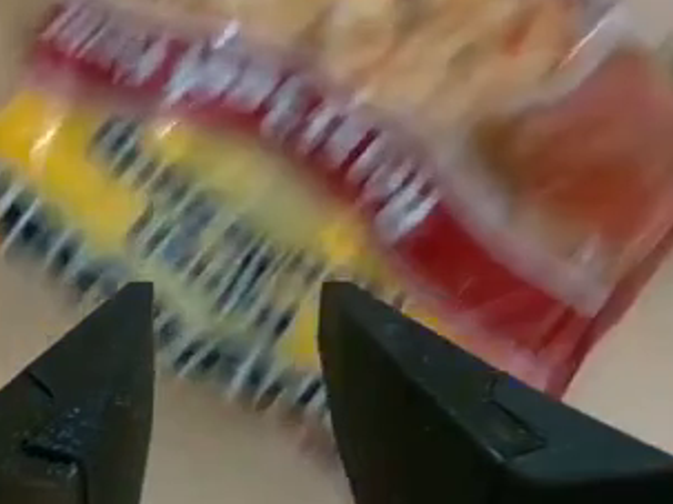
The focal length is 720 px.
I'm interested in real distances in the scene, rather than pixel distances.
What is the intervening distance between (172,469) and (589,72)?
0.121 meters

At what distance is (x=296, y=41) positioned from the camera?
126mm

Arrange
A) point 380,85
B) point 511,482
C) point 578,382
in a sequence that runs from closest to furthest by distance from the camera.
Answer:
1. point 511,482
2. point 380,85
3. point 578,382

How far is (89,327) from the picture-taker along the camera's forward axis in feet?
0.283

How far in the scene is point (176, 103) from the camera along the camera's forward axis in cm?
12.7

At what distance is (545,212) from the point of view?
134 mm

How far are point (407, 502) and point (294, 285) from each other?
0.170 ft

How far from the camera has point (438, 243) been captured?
0.437 feet

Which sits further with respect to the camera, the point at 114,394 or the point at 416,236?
the point at 416,236

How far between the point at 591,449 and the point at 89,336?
2.09 inches

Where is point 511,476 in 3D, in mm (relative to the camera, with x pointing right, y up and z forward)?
(14, -19, 68)

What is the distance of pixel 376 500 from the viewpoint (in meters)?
0.099

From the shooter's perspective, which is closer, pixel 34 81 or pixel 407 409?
pixel 407 409

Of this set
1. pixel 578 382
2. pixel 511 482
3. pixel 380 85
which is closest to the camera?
pixel 511 482

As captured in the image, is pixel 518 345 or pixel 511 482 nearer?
pixel 511 482

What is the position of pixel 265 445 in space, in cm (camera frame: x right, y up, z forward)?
(-1.7, -4.4, 16.9)

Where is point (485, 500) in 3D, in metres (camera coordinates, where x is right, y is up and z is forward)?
(0.013, -0.023, 0.073)

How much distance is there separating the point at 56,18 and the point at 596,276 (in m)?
0.108

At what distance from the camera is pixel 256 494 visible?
0.557 ft

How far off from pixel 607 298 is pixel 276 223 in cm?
6.0

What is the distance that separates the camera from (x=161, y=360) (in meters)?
0.134

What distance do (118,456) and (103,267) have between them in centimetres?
6.5

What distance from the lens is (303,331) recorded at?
0.133m
